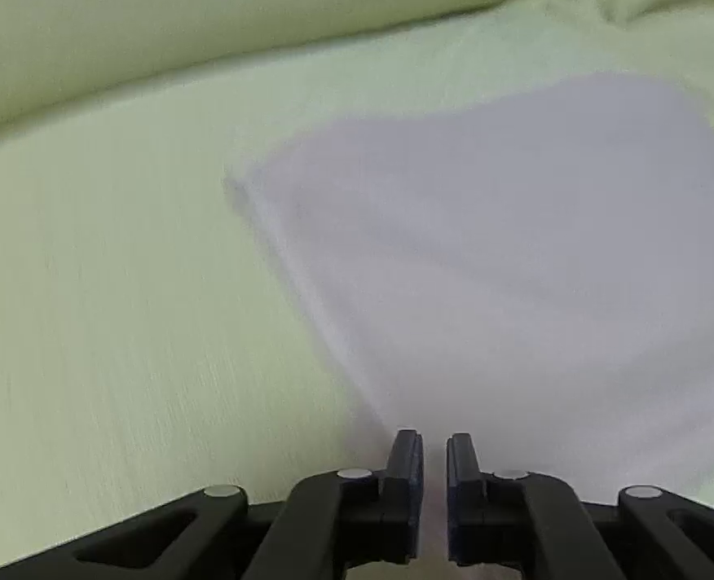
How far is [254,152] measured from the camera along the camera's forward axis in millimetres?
262

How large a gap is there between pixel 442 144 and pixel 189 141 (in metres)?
0.116

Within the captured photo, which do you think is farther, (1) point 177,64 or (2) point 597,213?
(1) point 177,64

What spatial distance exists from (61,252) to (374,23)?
25.8 centimetres

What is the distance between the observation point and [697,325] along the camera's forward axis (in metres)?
0.202

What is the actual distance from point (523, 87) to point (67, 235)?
9.39 inches

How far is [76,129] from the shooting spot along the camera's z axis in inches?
11.03

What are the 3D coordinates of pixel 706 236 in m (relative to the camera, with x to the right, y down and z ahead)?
(0.151, -0.025, 0.234)

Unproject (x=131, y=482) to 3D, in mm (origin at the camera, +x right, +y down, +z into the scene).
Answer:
(-65, 53, 157)

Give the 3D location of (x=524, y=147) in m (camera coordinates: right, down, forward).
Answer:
(0.075, -0.066, 0.265)

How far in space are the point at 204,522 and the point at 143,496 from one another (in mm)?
82

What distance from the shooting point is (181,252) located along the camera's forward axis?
220 mm

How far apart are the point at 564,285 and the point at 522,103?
0.120 m

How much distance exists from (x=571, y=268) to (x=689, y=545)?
16.3 cm

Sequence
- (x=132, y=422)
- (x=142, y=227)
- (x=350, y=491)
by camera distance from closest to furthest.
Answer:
(x=350, y=491) < (x=132, y=422) < (x=142, y=227)

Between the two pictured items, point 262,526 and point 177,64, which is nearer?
point 262,526

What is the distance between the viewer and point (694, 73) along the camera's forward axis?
1.136 ft

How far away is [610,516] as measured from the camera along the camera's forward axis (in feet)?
0.291

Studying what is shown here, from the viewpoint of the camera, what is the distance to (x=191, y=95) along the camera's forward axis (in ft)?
0.976

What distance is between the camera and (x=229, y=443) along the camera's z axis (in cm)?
17.0

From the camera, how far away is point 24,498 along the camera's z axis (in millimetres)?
151

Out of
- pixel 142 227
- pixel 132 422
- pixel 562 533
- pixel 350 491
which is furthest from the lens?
pixel 142 227

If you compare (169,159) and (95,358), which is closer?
(95,358)
